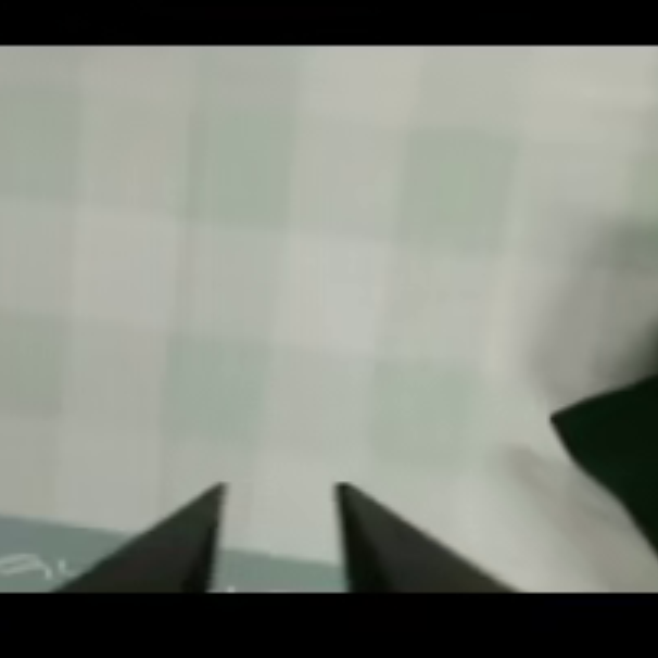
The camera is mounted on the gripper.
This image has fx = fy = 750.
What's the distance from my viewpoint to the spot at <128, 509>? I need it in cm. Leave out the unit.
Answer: 30.4
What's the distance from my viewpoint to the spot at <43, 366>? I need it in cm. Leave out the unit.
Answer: 29.6
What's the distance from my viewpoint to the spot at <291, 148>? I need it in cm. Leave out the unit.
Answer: 28.2
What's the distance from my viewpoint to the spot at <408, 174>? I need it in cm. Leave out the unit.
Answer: 28.4
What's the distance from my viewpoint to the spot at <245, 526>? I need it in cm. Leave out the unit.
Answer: 30.5
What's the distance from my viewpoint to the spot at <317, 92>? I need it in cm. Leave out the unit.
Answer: 28.1
